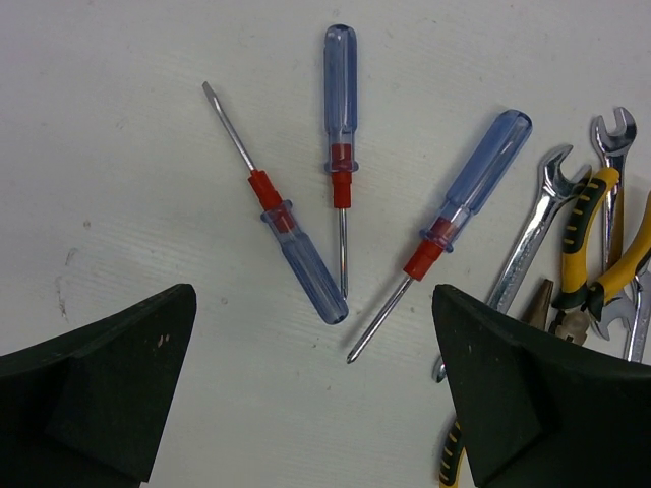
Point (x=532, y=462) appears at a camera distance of 8.0 centimetres.
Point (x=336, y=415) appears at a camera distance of 26.8 centimetres.
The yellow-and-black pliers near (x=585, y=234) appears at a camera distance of 25.3 centimetres.
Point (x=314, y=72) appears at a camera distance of 23.2 centimetres.
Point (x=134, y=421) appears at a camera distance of 10.5 centimetres.
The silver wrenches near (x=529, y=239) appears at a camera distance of 26.1 centimetres.
